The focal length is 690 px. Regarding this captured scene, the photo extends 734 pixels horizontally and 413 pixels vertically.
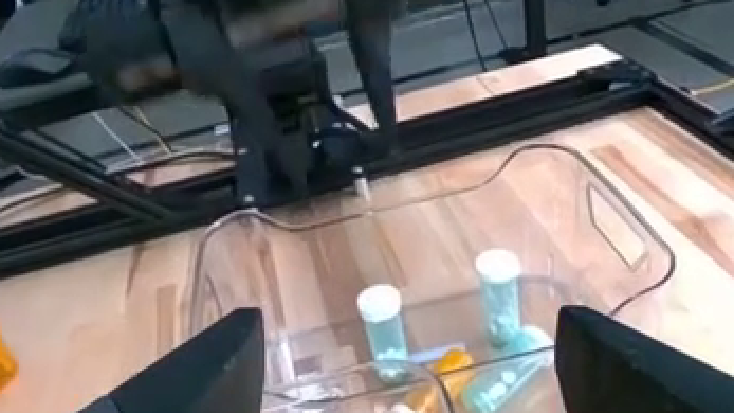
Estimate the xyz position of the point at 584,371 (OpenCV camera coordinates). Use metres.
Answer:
(0.030, 0.023, 0.095)

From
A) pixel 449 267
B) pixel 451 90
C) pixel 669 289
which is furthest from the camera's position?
pixel 451 90

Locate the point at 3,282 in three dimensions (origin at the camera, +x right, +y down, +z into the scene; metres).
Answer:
(-0.347, 0.073, 0.643)

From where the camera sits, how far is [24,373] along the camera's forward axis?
522 mm

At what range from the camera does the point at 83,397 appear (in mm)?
489

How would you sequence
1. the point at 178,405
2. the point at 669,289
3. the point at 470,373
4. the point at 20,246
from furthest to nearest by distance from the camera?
1. the point at 20,246
2. the point at 669,289
3. the point at 470,373
4. the point at 178,405

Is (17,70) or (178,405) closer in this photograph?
(178,405)

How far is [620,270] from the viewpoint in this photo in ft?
1.664

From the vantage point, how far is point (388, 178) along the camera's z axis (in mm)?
679

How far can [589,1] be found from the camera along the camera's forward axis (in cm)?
353.5

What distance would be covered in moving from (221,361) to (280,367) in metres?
0.409

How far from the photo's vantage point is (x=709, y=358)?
423mm

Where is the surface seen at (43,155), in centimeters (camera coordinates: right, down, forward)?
(-29.3, -4.6, 61.5)

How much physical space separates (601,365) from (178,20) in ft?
0.891

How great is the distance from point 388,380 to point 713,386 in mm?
392

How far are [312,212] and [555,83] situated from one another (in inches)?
12.34

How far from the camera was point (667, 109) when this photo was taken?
69.3 cm

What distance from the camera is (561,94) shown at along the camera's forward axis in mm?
745

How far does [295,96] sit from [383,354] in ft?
0.916

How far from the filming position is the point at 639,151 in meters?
0.644

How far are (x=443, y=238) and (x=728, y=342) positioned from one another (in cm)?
22.7

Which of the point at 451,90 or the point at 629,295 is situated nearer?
the point at 629,295

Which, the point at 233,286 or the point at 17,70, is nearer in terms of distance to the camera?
the point at 233,286
